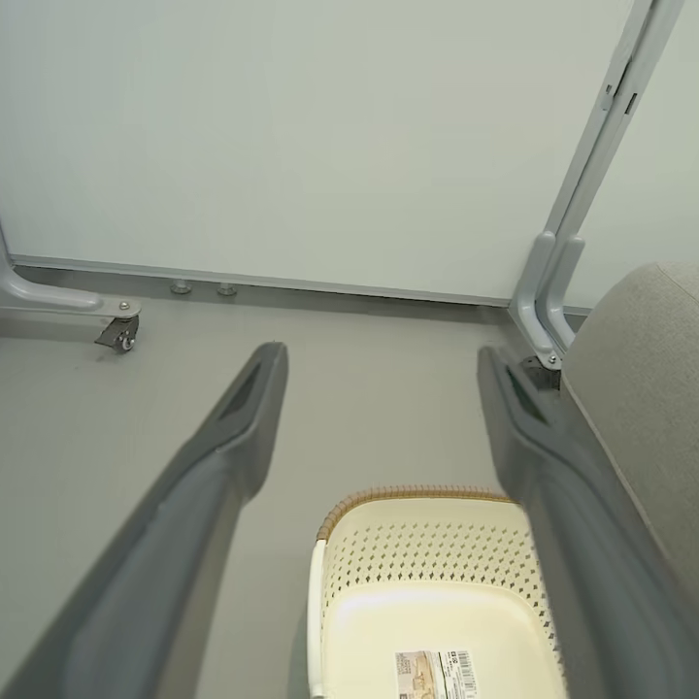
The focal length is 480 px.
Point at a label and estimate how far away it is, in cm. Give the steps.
Location: (434, 671)
Endpoints: (396, 674), (474, 674)
Apparent span = 474 - 396 = 78 px
Real span: about 8.1 cm
Distance = focal length * real span / apparent span = 480 * 8.1 / 78 = 49.8 cm
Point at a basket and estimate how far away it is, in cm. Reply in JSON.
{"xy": [430, 629], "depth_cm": 50.5}
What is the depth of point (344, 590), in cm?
50.3
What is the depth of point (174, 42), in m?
0.633
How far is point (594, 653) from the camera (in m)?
0.054
